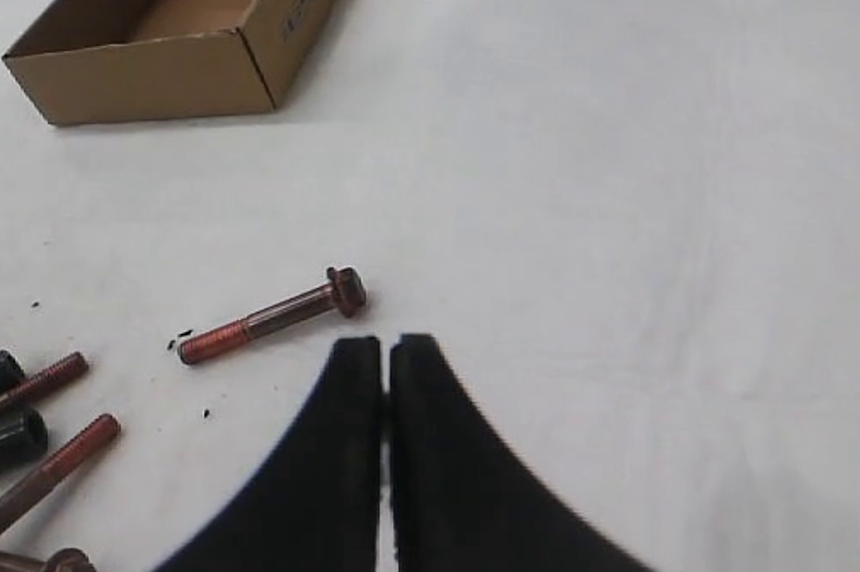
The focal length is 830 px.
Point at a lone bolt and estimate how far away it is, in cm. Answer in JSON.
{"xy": [273, 315], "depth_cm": 31.7}
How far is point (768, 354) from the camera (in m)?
0.26
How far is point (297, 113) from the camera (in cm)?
42.9
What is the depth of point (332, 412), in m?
0.10
